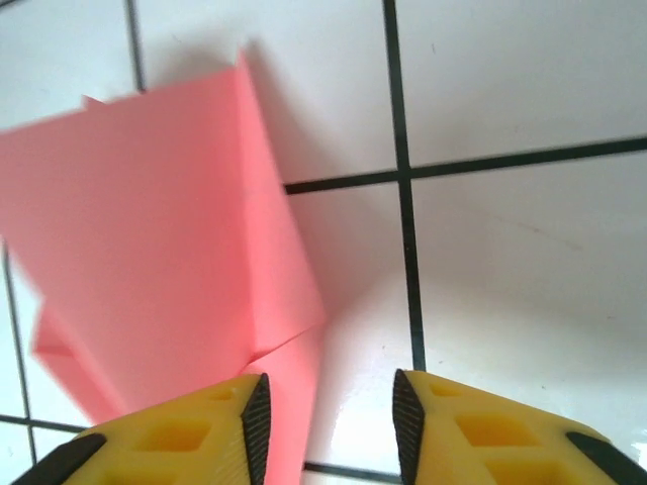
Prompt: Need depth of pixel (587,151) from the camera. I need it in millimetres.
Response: 104 mm from the camera.

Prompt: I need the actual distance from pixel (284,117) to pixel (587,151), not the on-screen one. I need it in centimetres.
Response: It comes to 9.0 cm.

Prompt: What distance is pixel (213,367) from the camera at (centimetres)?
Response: Roughly 13.8 cm from the viewpoint.

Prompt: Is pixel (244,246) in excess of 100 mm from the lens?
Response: yes

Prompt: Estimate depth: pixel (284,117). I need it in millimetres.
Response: The camera is 134 mm from pixel (284,117).

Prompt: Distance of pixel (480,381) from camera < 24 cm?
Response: yes

